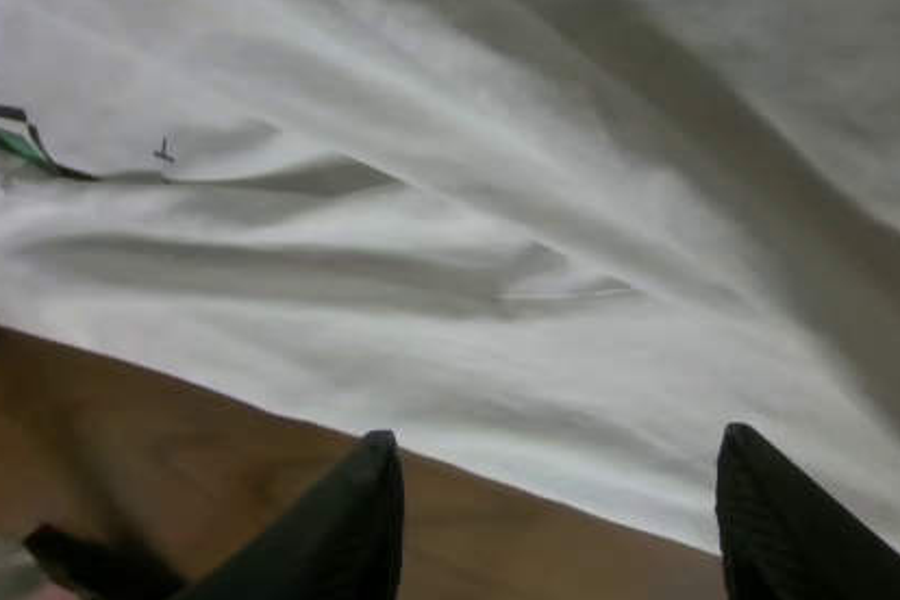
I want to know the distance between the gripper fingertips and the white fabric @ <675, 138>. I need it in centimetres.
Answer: 9.1 centimetres
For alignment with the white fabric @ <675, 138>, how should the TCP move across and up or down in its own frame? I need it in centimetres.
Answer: right 2.7 centimetres, then up 2.2 centimetres
